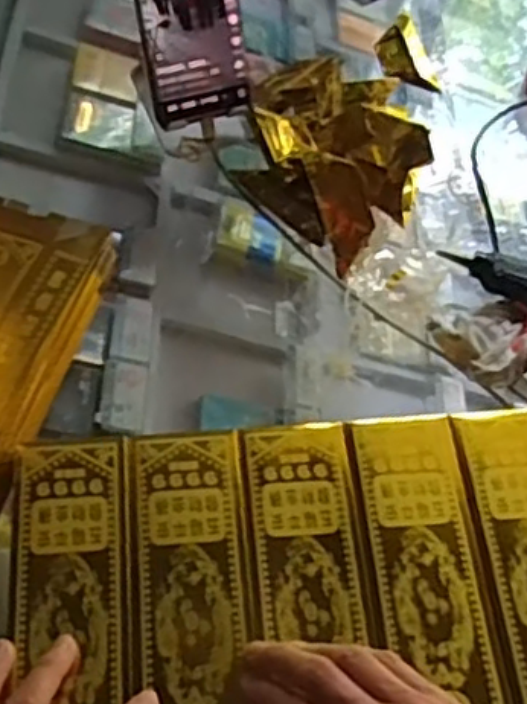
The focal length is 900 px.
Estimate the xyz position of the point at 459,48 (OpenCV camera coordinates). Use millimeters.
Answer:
(225, -349, 1034)

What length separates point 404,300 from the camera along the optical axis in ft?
2.10

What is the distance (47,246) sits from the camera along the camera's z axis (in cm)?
61.2

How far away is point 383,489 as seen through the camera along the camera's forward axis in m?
0.52

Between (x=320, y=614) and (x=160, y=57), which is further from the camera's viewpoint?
(x=160, y=57)

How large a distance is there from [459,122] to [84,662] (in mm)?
788

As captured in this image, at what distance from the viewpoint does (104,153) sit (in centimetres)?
75.6

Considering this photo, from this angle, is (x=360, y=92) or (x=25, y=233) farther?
(x=360, y=92)

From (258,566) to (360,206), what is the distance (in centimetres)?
27.8

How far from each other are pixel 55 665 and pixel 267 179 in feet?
1.25

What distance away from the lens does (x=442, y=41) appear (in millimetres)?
1042

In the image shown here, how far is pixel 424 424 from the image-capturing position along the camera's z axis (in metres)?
0.55

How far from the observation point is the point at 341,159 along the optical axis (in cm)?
65.3

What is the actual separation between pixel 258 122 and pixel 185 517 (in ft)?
1.05

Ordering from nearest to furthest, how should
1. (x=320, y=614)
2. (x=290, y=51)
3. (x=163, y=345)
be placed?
1. (x=320, y=614)
2. (x=163, y=345)
3. (x=290, y=51)

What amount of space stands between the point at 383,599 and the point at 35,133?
479 mm

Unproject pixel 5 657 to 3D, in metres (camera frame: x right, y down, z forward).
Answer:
(-0.131, 0.155, 0.456)

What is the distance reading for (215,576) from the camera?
1.616 ft

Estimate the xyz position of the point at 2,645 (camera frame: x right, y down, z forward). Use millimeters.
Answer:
(-134, 150, 459)

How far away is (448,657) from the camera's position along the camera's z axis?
0.48 meters

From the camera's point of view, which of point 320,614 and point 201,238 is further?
point 201,238

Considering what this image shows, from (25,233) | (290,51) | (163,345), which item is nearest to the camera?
(25,233)

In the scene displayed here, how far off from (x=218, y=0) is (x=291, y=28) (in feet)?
0.95
